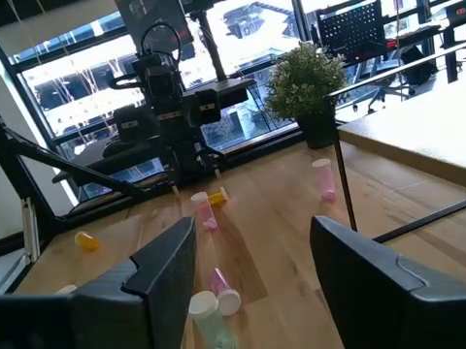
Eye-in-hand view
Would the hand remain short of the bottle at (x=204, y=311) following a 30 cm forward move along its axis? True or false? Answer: false
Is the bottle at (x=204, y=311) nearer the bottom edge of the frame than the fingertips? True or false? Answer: true
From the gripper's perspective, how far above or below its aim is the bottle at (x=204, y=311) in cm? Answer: 14.8 cm down
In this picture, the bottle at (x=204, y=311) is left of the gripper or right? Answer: left
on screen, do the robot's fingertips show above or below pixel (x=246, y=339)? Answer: above
